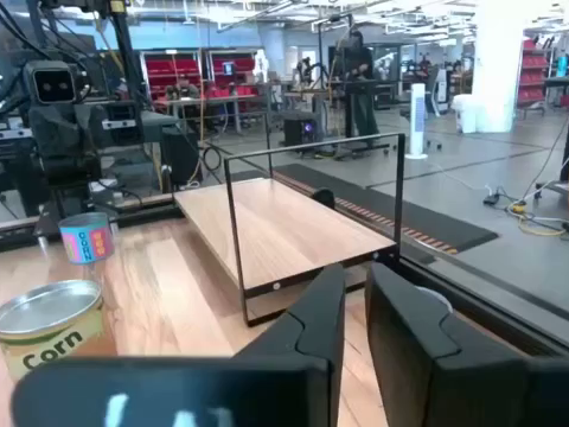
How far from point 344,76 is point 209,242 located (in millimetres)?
4376

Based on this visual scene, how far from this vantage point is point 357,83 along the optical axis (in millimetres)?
4479

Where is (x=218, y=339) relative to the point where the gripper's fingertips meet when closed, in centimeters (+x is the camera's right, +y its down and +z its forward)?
(-8.7, 11.2, 29.7)

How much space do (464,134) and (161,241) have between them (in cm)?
476.2

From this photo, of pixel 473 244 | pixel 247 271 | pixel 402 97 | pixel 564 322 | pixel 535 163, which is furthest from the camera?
pixel 402 97

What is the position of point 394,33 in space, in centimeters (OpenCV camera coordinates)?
(133.4, -218.1, 455.8)

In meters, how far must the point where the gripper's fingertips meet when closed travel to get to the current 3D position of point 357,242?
0.400

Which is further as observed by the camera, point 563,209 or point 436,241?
point 563,209

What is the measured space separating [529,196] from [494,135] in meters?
1.765

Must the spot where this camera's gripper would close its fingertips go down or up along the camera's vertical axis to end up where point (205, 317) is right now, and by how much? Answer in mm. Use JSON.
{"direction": "down", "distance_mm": 99}

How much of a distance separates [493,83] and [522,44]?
47.5 centimetres

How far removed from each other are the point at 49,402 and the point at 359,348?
36.4 cm

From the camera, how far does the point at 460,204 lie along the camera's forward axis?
291.1 centimetres

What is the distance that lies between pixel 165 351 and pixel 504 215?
9.418 feet

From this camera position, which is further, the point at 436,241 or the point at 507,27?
the point at 507,27

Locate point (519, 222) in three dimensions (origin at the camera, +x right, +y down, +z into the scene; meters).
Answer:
(1.632, 0.061, 2.525)

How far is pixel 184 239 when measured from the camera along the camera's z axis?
668 millimetres

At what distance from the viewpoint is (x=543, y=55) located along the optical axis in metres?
4.191

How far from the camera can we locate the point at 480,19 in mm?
4105

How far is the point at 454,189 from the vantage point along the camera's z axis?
3.286 metres

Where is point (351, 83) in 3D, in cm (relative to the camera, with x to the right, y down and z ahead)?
(79.3, -152.7, 447.0)

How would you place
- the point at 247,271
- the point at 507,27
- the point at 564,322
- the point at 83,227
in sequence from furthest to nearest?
the point at 507,27 > the point at 564,322 > the point at 83,227 > the point at 247,271

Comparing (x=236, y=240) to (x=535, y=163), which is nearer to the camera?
(x=236, y=240)

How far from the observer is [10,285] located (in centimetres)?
55.9

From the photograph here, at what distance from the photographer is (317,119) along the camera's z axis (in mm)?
4594

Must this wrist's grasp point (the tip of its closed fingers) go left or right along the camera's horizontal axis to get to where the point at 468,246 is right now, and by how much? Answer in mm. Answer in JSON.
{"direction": "right", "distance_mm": 1110}

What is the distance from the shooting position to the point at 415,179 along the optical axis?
363.9 cm
